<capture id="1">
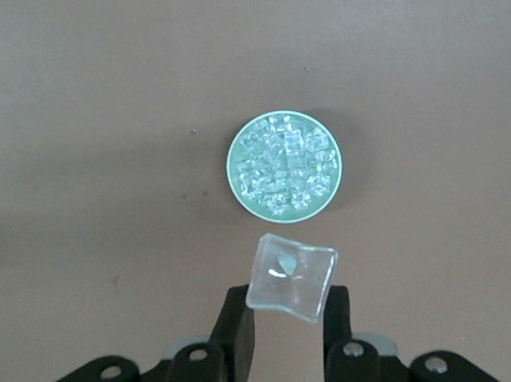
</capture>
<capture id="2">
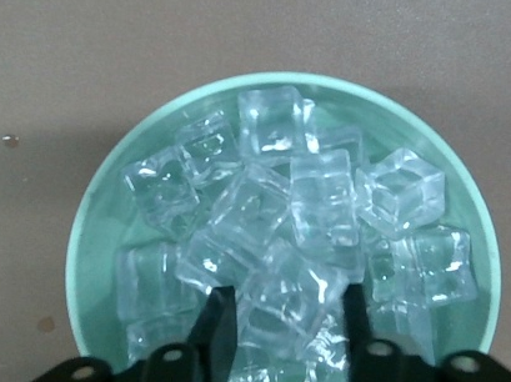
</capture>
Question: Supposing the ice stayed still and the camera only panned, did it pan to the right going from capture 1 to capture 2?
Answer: no

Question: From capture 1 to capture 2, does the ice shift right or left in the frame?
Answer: right

